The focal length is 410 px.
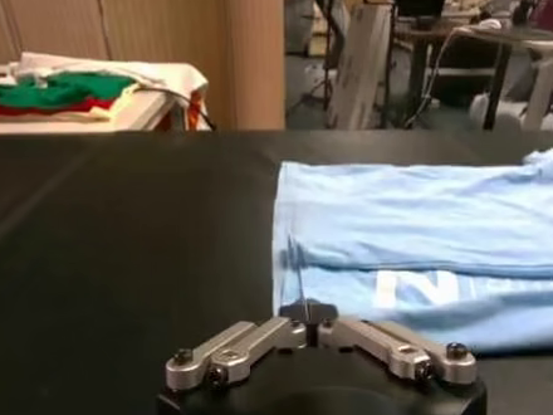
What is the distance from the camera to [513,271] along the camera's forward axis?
0.31m

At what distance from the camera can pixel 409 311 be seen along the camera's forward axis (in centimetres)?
27.9

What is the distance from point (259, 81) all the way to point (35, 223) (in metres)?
1.31

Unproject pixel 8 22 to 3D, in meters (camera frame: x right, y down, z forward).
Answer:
(-1.135, -0.783, 1.779)

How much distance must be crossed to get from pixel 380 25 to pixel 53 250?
2.29 meters

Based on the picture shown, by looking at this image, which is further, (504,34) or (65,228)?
(504,34)

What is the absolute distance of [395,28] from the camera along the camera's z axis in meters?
2.24

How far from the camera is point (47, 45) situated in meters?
1.75

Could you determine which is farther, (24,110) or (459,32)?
(459,32)

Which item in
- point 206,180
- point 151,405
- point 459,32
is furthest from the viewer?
point 459,32

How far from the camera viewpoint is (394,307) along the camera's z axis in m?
0.29

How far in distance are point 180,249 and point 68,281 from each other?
0.09 meters

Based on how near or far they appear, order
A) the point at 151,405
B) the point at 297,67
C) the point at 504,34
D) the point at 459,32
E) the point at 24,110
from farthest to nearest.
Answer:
the point at 297,67, the point at 459,32, the point at 504,34, the point at 24,110, the point at 151,405

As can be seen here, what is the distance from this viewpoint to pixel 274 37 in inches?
56.47

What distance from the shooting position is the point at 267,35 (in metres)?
1.46

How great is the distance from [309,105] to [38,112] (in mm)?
3262

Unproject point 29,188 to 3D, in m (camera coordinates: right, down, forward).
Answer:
(-0.275, -0.022, 0.466)

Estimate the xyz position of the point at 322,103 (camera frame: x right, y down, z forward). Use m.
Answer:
(0.420, -0.941, 3.754)

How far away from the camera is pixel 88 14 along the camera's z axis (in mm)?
1583

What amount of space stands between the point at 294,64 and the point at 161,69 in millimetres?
4422

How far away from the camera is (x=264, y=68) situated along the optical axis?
152.8 centimetres

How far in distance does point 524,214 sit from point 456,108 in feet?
11.83

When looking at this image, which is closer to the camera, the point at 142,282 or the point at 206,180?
the point at 142,282
